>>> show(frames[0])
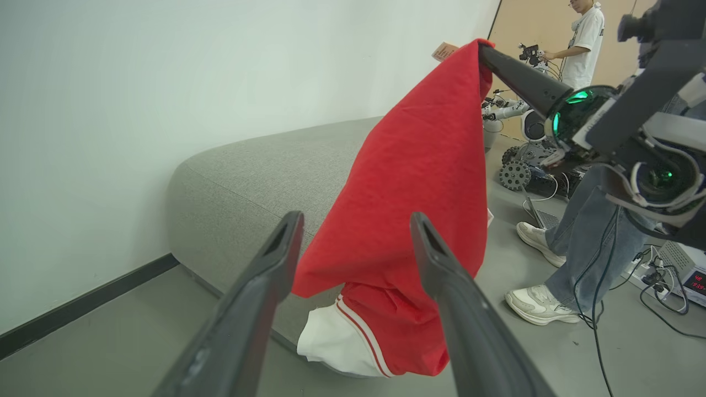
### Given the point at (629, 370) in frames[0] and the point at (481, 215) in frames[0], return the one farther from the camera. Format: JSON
{"value": "point at (629, 370) in frames[0]"}

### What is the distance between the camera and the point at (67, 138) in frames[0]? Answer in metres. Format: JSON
{"value_m": 0.402}

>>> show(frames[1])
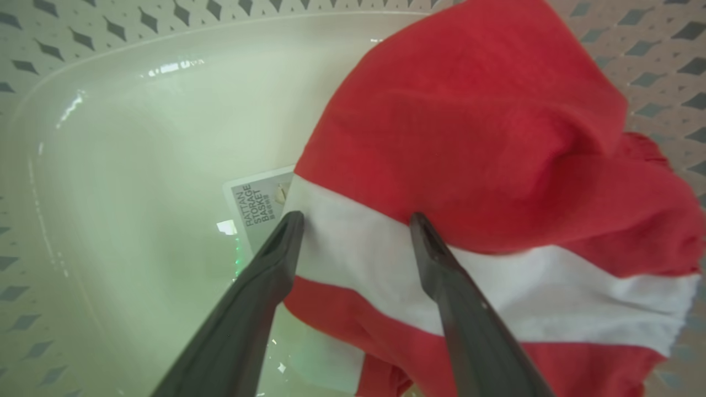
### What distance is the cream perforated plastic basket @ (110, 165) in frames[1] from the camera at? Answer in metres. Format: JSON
{"value_m": 0.118}

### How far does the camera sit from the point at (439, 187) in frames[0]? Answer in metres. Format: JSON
{"value_m": 0.233}

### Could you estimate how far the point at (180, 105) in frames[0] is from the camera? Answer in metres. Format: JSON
{"value_m": 0.531}

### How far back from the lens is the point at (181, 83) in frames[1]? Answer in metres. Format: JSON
{"value_m": 0.120}

